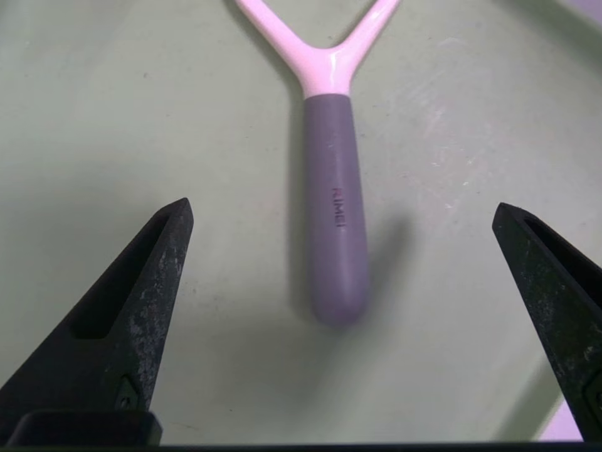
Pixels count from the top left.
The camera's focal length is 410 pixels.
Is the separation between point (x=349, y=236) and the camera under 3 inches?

no

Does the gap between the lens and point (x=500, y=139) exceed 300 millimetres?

no

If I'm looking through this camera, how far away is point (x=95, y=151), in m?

0.162 metres

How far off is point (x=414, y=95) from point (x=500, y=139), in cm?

3.9 centimetres

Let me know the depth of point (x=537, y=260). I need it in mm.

97 millimetres

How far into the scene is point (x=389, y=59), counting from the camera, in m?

0.160 metres

